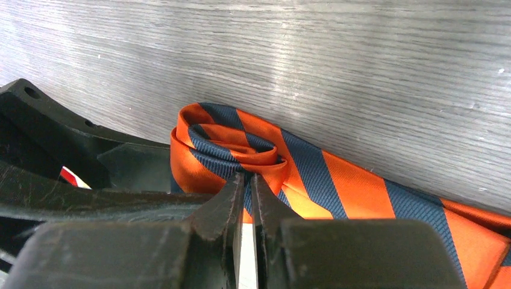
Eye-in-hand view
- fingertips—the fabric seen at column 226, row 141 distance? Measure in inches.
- Roughly 1.0 in.
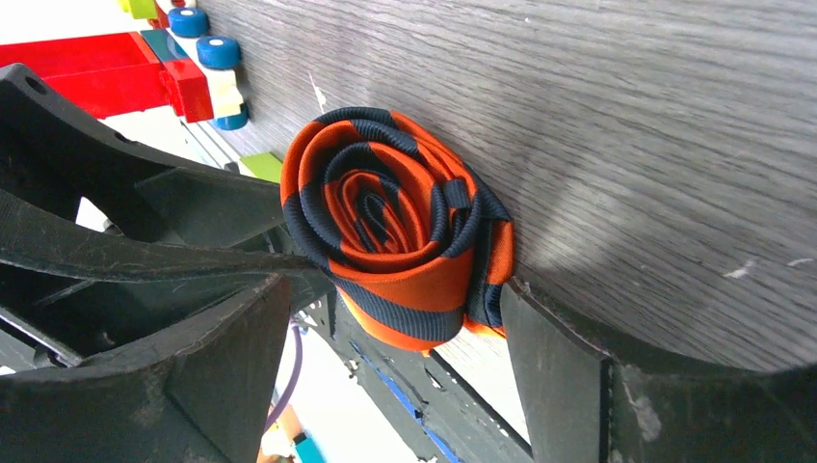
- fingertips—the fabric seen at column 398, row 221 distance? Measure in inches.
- Roughly 1.0 in.
